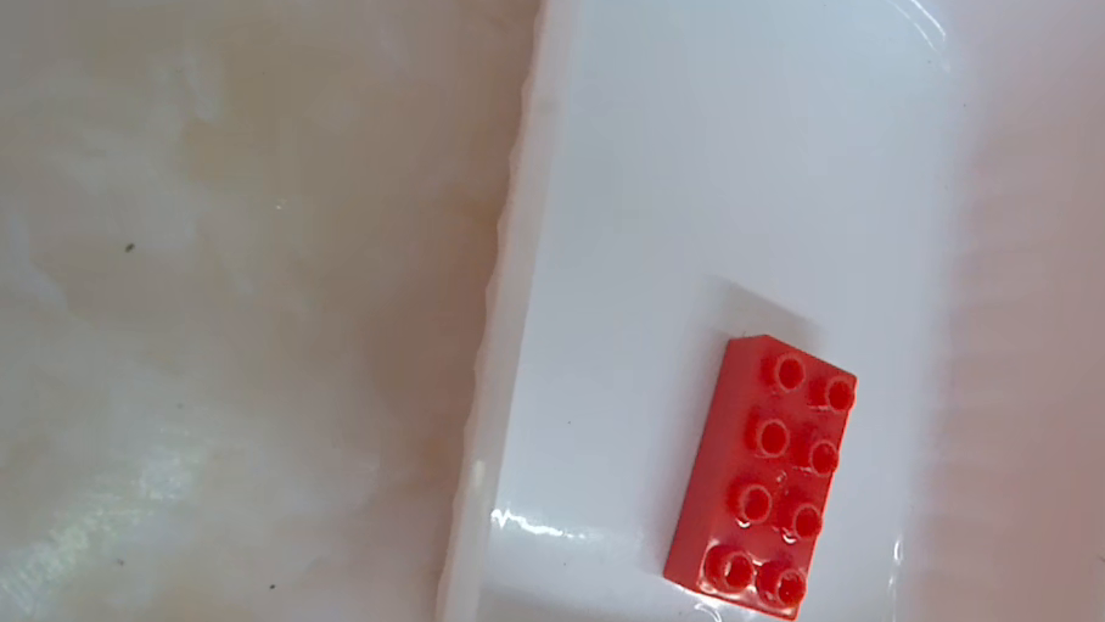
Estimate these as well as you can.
**Question:** Would someone who claims the red lego at (784,401) lies right of the image centre be mistaken?
(1) yes
(2) no
**Answer:** (2)

**Question:** Is it true that the red lego at (784,401) is anywhere but the right half of the image?
(1) yes
(2) no
**Answer:** (2)

